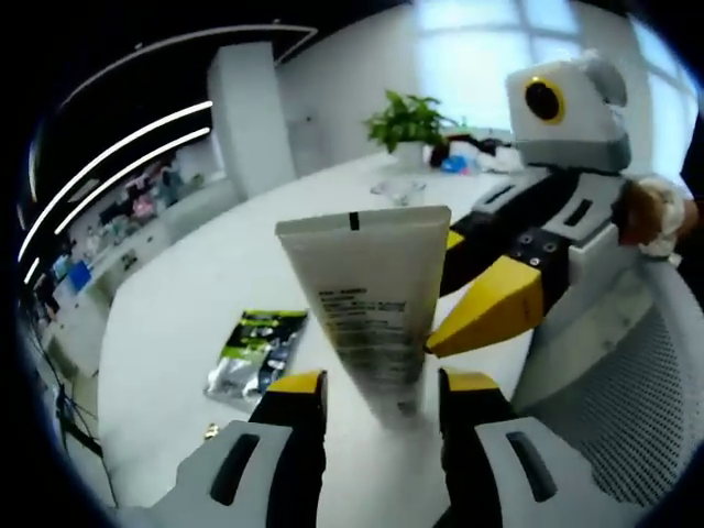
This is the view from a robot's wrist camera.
3D distance between the green sachet at (255,351) and the bench at (176,319) ... 10 inches
farther item, the green sachet at (255,351) vs the bench at (176,319) ... the bench
camera range to the white tube at (369,307) ... 3 inches
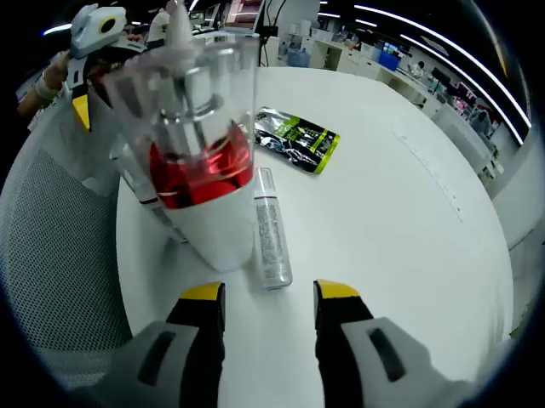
3D distance between the point at (382,220) and the point at (281,304) ... 6 inches
farther item, the point at (281,304) vs the point at (411,198) ... the point at (411,198)
camera range to the point at (382,220) ... 8 inches
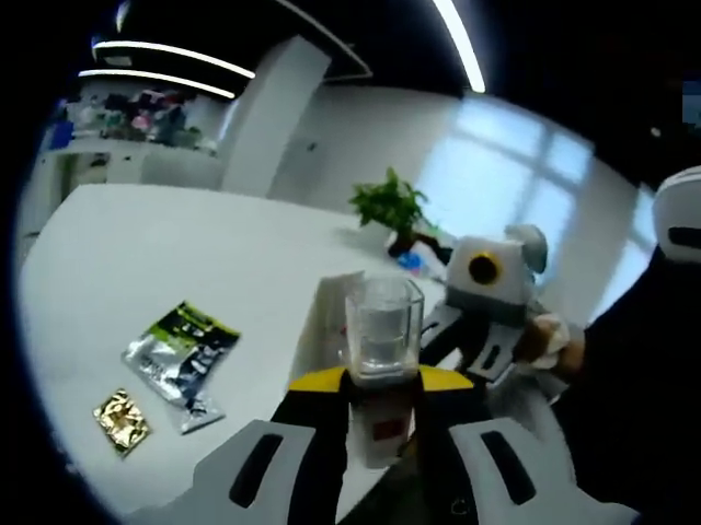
3D distance between the potted plant at (391,209) and the point at (240,158) ... 85 inches
farther item, the bottle at (381,361) vs the potted plant at (391,209) ... the potted plant
camera range to the point at (480,303) ... 7 inches
